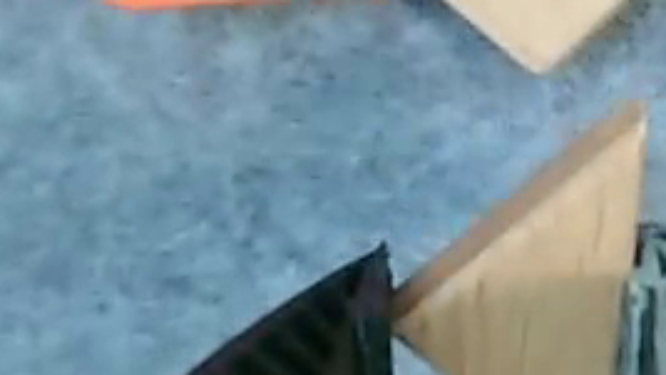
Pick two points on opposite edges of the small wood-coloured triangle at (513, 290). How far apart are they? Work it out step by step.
Physical size ≈ 2.4 cm
Edge pixels: (408, 281), (621, 301)
Size in the image = √((621 − 408)² + (301 − 281)²) = 214 px
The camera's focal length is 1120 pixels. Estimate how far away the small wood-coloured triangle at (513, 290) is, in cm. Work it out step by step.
Distance = focal length × physical size / size in the image = 1120 × 2.4 / 214 = 12.6 cm
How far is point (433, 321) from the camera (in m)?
0.123
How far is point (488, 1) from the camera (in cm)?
12.7
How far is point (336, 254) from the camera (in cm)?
15.2
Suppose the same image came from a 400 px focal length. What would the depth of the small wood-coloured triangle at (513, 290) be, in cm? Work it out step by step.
Distance = focal length × physical size / size in the image = 400 × 2.4 / 214 = 4.5 cm
